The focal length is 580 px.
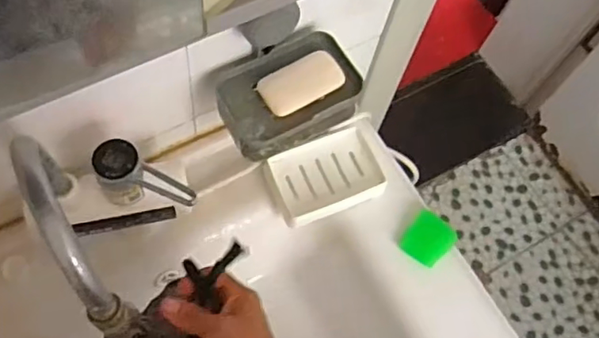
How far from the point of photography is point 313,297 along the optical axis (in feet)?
2.350

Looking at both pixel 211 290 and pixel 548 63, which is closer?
pixel 211 290

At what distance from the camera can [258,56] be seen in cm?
59.0

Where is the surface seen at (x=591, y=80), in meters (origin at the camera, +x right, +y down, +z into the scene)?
(0.738, -0.223, 1.477)

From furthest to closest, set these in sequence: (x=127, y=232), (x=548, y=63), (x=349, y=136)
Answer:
1. (x=548, y=63)
2. (x=349, y=136)
3. (x=127, y=232)

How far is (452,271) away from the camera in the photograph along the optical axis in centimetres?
64.8

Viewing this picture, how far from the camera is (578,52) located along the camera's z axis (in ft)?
4.937

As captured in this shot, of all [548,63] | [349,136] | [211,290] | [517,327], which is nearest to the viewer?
[211,290]

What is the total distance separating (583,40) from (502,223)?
1.664 feet

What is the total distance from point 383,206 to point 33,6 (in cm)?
50.1

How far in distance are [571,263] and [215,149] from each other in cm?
121.9

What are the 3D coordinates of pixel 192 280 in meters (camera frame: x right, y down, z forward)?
(-0.096, 0.100, 0.525)

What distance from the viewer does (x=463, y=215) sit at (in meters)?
1.582

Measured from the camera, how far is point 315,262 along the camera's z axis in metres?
0.710

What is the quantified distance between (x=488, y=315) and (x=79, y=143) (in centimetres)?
45.9

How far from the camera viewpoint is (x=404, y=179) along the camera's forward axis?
0.701 m

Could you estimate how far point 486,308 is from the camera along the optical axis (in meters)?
0.638

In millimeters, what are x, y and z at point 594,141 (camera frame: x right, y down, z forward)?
(770, -71, 1526)

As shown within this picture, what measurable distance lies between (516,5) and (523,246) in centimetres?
69.8

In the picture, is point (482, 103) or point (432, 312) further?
point (482, 103)

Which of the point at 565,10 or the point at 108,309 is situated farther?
the point at 565,10

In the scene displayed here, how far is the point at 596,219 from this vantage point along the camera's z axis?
5.214 feet

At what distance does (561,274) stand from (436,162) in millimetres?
470
